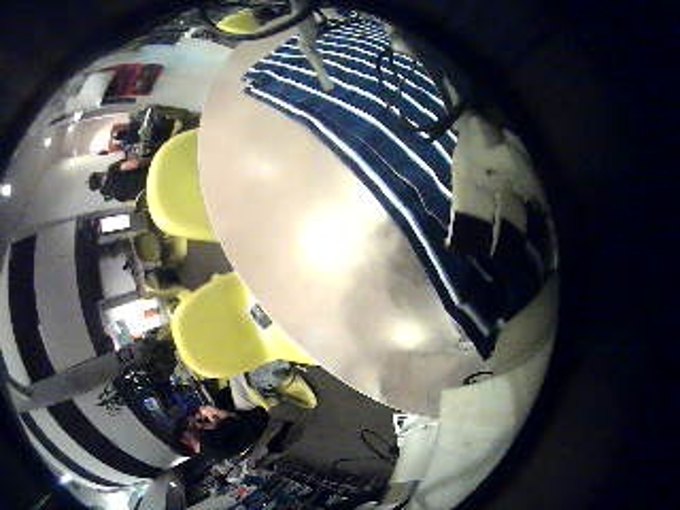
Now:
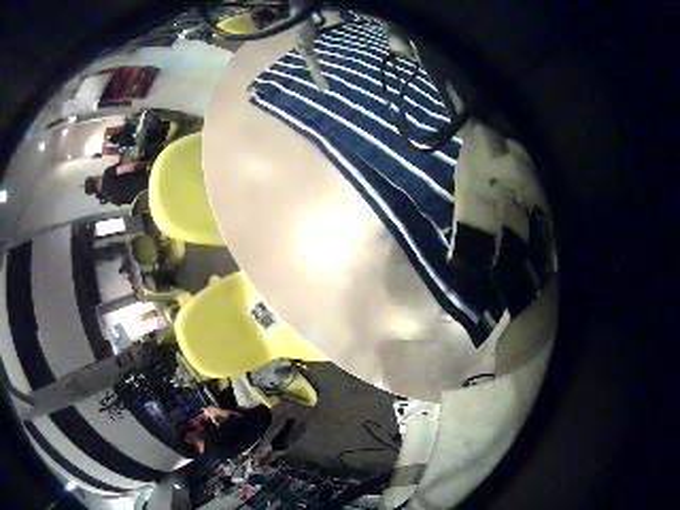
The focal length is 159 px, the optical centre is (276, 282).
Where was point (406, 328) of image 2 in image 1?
[409, 333]
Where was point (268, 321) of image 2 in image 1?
[267, 322]
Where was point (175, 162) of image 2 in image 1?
[174, 158]
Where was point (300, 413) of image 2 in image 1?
[298, 416]
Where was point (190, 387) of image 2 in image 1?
[188, 386]
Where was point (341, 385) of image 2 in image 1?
[340, 389]
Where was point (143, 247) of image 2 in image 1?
[146, 244]
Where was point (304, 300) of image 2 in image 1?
[297, 301]
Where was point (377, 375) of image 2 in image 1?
[375, 383]
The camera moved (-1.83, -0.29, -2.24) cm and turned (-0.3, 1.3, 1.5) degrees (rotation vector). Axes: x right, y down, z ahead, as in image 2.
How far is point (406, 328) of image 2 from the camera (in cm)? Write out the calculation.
In image 1: (409, 333)
Lens distortion: too large to triangulate
Estimated depth ≈ 14.3 cm
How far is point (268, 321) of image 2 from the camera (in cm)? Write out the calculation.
In image 1: (267, 322)
Lens distortion: small
Without the rotation = (267, 322) rotated by (0.3, -1.3, -1.5) degrees = (264, 321)
Disparity in x = 264 - 268 = -4 px, too small to triangulate
Estimated depth ≈ 74.8 cm
